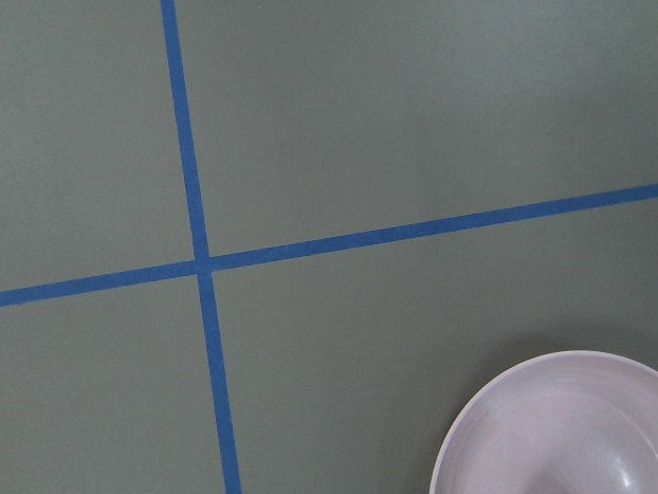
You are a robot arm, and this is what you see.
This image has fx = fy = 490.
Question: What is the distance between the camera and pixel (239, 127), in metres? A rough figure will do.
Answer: 0.36m.

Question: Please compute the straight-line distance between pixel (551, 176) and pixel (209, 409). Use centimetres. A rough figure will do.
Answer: 29cm.

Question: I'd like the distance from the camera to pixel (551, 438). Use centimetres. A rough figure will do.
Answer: 33cm.

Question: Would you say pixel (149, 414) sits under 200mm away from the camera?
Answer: No.

